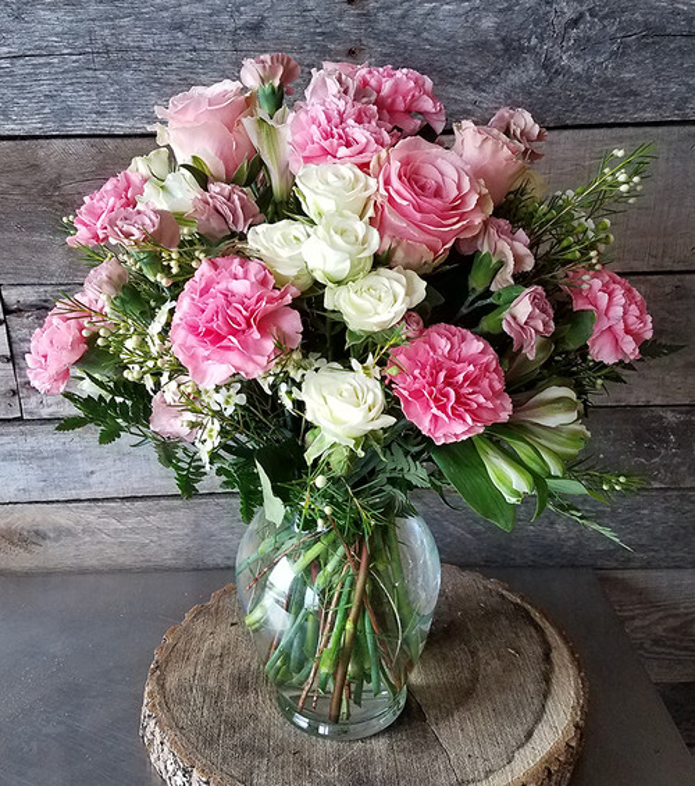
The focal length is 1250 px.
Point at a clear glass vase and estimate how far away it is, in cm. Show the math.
Position in the image: (339, 619)
Endpoints: (328, 530), (350, 739)
Apparent span = sqrt((350 - 328)^2 + (739 - 530)^2) = 210 px
Physical span ≈ 14.9 cm
Depth = focal length * physical span / apparent span = 1250 * 14.9 / 210 = 88.7 cm
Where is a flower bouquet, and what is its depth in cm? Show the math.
Position in the image: (345, 344)
Endpoints: (317, 71), (389, 717)
Apparent span = sqrt((389 - 317)^2 + (717 - 71)^2) = 650 px
Physical span ≈ 40.5 cm
Depth = focal length * physical span / apparent span = 1250 * 40.5 / 650 = 77.9 cm
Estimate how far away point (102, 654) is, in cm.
103.1
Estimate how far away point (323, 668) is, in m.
0.874
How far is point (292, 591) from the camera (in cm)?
87.3
